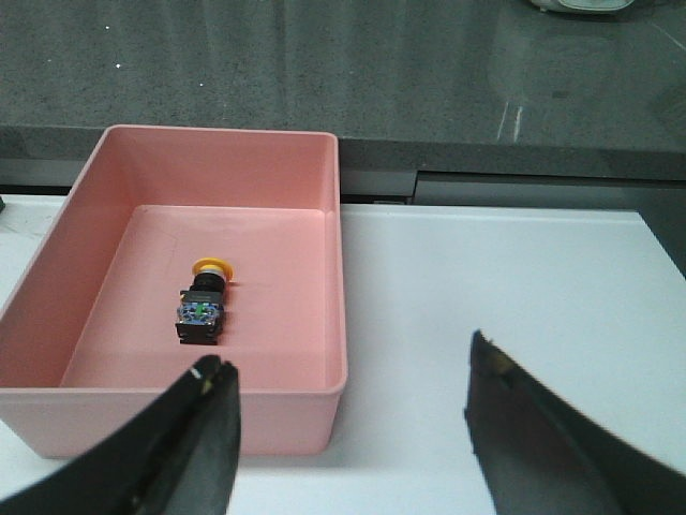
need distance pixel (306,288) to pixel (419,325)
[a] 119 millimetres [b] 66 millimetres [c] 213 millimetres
[a]
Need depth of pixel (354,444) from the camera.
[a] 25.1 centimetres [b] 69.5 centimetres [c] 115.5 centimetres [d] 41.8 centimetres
[d]
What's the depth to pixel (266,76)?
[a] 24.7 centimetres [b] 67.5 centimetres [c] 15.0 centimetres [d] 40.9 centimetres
[b]
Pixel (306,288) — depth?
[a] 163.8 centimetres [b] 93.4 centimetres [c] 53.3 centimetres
[c]
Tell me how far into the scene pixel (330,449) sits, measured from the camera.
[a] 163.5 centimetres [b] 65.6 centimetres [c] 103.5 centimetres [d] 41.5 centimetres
[d]
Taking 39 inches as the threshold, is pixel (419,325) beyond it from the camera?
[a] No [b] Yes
[a]
